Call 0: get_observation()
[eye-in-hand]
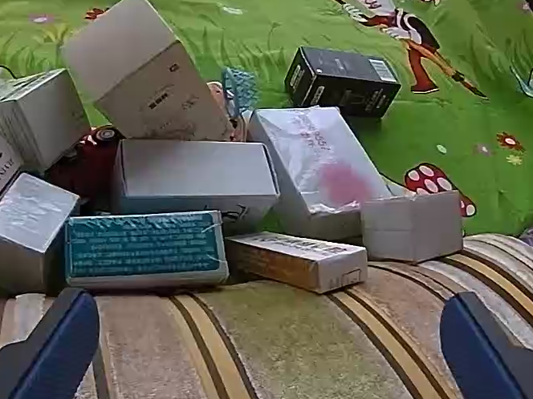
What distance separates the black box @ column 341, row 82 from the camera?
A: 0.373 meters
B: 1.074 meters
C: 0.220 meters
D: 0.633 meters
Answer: A
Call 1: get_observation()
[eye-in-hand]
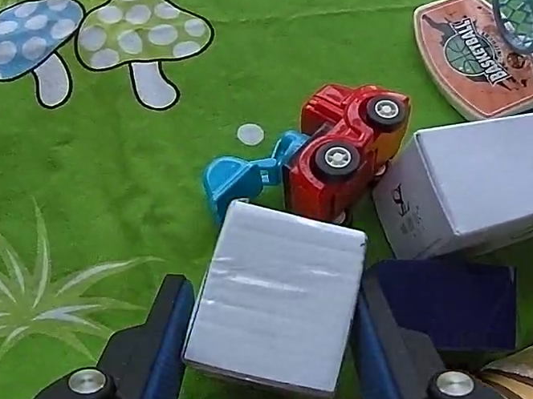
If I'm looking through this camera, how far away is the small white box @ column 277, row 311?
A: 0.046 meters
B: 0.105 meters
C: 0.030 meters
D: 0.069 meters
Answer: B
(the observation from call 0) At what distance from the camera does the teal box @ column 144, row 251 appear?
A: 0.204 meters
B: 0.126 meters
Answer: A
